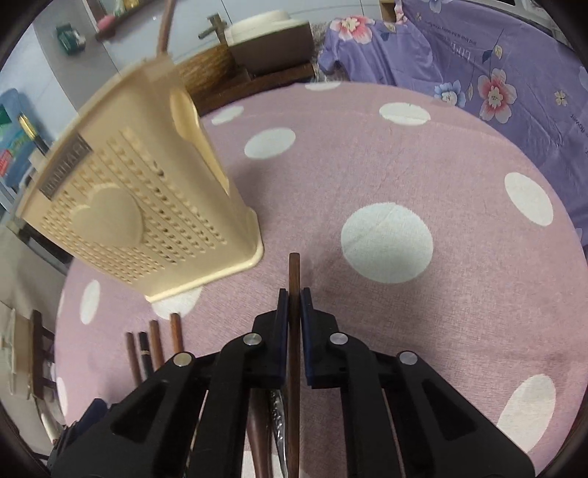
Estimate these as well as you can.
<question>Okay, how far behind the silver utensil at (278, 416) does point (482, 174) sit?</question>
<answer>about 5.5 centimetres</answer>
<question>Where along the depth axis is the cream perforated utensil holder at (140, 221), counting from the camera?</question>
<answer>about 11.2 centimetres</answer>
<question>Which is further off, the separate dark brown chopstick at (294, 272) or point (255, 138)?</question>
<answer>point (255, 138)</answer>
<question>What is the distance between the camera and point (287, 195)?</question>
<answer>about 20.8 centimetres</answer>
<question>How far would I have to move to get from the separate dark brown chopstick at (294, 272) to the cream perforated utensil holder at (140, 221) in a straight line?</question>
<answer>about 9.9 centimetres</answer>
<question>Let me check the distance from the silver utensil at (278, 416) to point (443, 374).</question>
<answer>about 10.2 centimetres</answer>
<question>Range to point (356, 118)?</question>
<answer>about 25.5 centimetres</answer>
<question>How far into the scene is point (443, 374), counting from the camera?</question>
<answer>about 9.4 centimetres</answer>
